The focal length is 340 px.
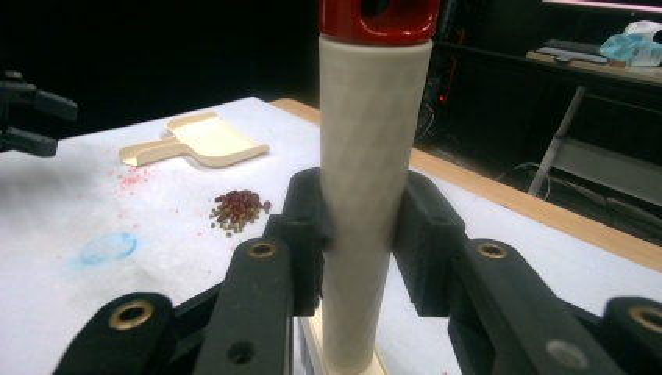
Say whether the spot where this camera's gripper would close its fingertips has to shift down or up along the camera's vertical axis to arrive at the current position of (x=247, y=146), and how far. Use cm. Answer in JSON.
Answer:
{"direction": "up", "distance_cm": 7.2}

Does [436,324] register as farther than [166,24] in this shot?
No

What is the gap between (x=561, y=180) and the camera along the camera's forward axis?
162.6 centimetres

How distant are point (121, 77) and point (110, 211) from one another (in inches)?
28.34

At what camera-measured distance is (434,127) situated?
207.7 centimetres

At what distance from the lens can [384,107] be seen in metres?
0.074

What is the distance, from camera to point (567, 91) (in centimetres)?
143.8

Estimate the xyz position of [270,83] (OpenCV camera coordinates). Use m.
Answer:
(-0.245, -0.427, 1.399)

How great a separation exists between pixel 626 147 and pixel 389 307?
1533 millimetres

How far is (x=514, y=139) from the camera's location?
1719mm

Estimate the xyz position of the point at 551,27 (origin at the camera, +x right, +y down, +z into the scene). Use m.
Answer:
(1.031, -0.743, 1.566)

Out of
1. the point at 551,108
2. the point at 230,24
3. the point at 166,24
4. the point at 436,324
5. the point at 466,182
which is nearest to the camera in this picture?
the point at 436,324

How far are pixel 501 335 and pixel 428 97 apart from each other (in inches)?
81.21

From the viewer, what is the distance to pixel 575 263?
0.358 meters

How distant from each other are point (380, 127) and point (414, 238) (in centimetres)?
2.8

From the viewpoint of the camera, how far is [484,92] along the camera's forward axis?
1.821 meters

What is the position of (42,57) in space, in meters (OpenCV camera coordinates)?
(-0.669, -0.303, 0.785)

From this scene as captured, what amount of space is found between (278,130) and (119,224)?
1.013 feet

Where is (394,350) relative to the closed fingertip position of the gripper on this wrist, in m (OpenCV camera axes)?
(0.041, 0.120, 0.150)

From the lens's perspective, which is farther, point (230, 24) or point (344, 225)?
point (230, 24)

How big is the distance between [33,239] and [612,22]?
1.933 meters

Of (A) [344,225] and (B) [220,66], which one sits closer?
(A) [344,225]

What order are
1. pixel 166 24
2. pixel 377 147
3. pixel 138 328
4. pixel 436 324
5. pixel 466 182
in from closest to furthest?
1. pixel 138 328
2. pixel 377 147
3. pixel 436 324
4. pixel 466 182
5. pixel 166 24

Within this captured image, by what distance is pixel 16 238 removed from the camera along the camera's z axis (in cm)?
33.8

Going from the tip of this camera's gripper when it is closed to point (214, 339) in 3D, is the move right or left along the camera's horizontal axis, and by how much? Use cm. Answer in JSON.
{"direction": "left", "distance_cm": 2.5}

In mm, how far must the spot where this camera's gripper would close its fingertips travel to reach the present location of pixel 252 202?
323

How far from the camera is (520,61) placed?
1008 mm
